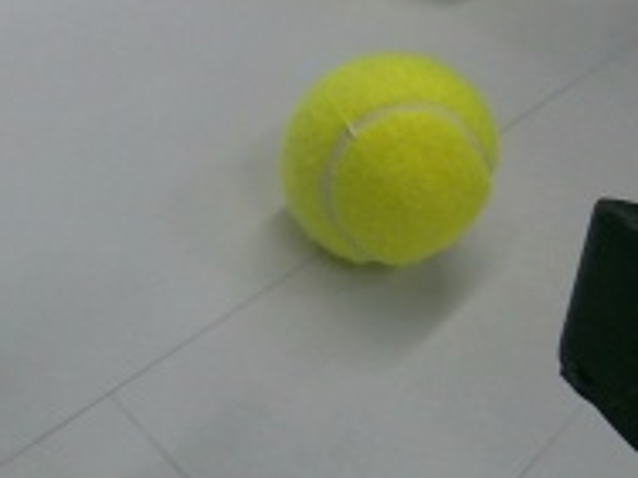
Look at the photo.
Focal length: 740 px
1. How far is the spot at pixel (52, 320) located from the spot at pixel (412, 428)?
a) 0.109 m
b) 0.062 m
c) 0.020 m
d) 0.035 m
a) 0.109 m
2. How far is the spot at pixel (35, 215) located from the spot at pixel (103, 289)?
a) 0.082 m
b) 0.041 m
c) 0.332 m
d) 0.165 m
b) 0.041 m
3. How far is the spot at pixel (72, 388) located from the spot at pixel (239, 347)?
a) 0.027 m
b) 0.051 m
b) 0.051 m
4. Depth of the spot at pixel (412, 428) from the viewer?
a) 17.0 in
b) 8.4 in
b) 8.4 in
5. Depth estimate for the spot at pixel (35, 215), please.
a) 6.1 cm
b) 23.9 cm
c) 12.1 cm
b) 23.9 cm
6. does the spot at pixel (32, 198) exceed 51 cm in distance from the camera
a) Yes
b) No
b) No
